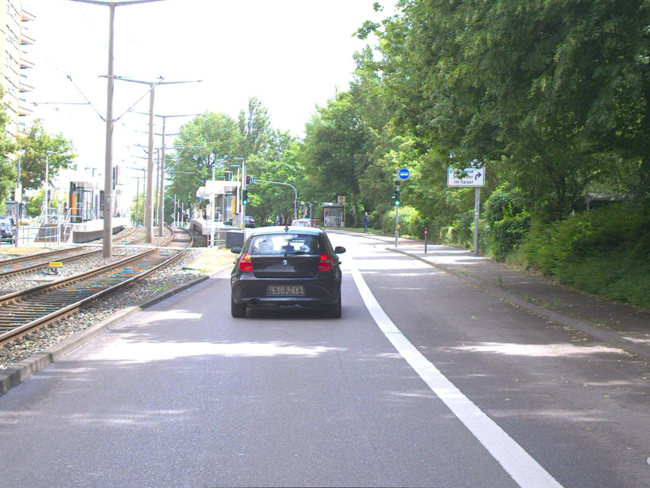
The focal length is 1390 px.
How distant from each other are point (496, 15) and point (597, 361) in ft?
24.1

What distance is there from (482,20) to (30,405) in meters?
11.8

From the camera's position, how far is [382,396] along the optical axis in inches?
487

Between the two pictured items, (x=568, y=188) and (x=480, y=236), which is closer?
(x=568, y=188)

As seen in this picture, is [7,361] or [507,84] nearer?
[7,361]

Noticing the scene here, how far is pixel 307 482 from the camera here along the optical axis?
8190mm

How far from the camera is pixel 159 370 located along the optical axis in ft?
46.1

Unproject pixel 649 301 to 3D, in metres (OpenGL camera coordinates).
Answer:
(5.27, -0.92, -22.61)

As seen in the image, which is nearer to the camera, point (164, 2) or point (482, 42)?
point (482, 42)

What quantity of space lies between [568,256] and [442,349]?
1715cm

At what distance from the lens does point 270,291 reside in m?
20.4

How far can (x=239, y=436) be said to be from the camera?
984cm

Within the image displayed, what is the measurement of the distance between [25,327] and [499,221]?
35915 mm

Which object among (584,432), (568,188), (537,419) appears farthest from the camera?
(568,188)

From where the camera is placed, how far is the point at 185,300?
25.8m

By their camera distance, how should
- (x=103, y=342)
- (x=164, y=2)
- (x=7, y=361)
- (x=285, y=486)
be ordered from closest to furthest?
(x=285, y=486), (x=7, y=361), (x=103, y=342), (x=164, y=2)

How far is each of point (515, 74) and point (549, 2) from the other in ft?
16.2

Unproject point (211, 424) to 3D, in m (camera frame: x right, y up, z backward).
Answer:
(-0.85, -1.34, -10.39)

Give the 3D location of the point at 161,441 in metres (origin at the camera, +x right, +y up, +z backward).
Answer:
(-1.13, -1.35, -9.57)

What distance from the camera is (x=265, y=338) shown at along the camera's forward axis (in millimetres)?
17903

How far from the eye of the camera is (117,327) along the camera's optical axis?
19130mm

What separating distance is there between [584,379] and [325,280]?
7.33 meters

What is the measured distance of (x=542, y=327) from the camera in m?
20.2
